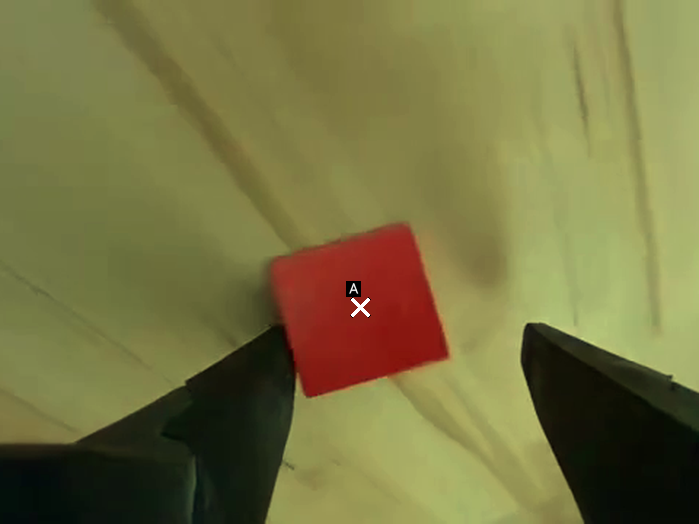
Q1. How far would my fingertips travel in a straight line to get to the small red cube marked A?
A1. The straight-line distance between the gripper tips and the small red cube marked A is 1.9 cm.

